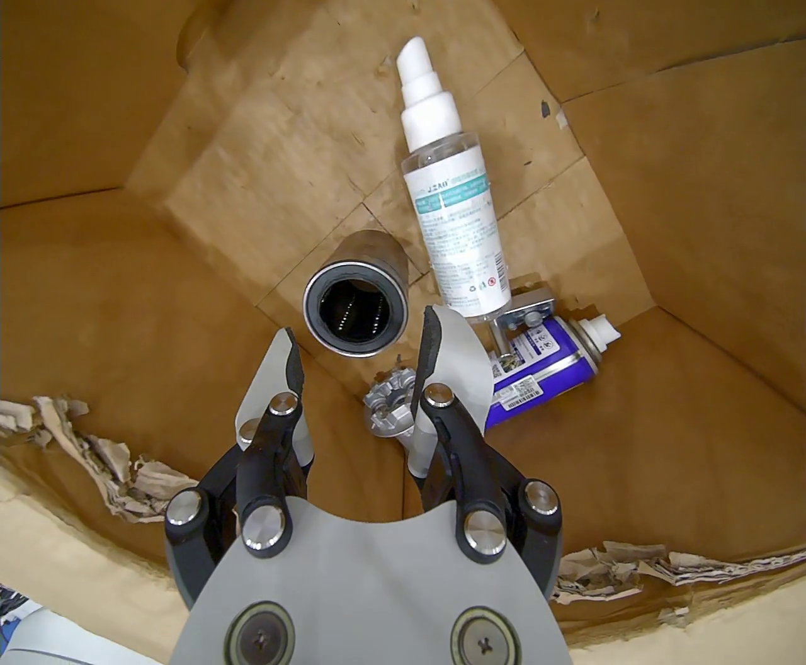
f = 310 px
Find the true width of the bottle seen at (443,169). It's about 1.5 in across.
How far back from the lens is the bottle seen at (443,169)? Roughly 5.5 in from the viewpoint.
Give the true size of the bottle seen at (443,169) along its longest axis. Best guess, 5.6 in.
